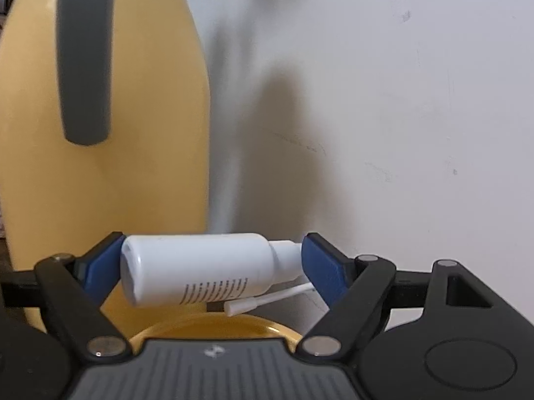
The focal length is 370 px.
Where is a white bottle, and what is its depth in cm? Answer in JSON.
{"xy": [164, 269], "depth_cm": 11.2}
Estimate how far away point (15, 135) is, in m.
0.167
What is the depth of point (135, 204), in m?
0.177
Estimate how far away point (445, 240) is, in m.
0.169
